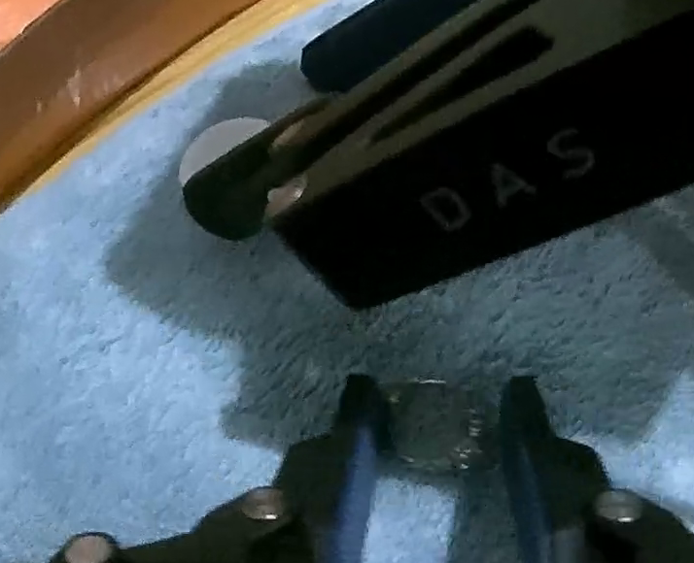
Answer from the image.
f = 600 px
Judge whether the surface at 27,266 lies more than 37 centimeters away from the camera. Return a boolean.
false
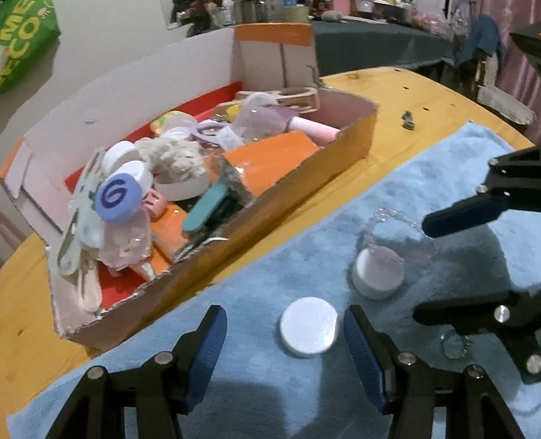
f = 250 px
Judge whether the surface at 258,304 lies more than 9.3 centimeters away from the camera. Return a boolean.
true
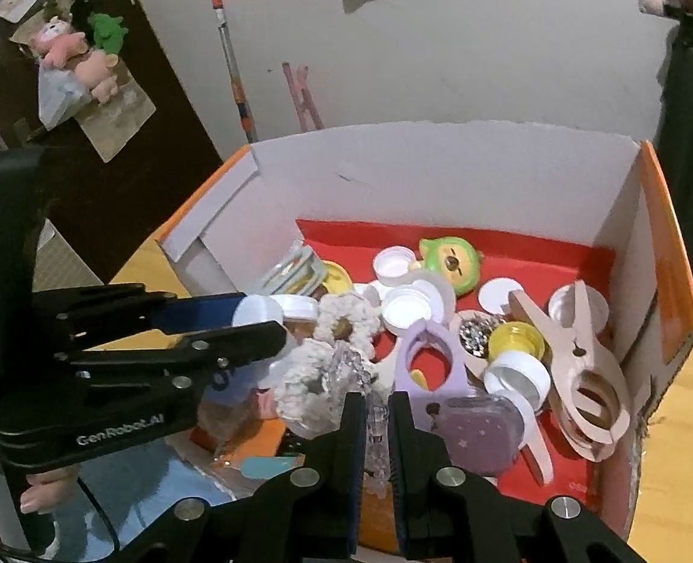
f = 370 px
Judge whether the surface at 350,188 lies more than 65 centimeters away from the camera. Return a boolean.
false
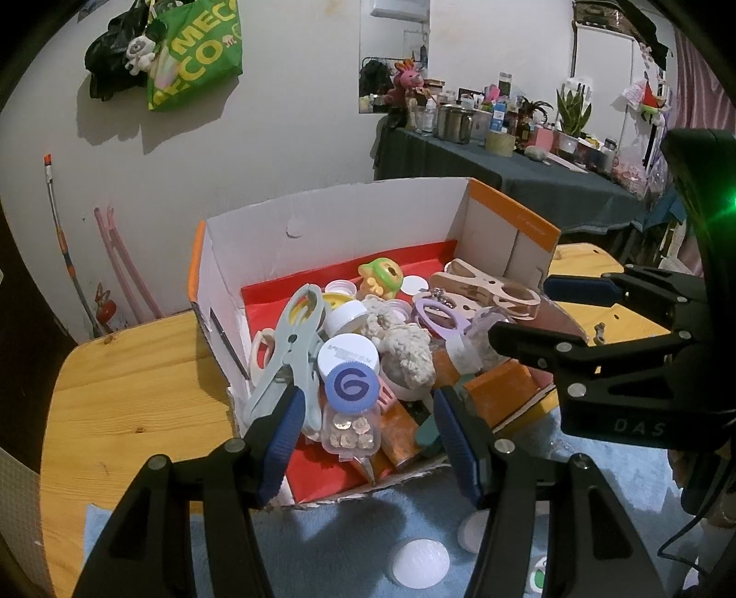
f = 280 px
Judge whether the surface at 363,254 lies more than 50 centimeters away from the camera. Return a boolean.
false
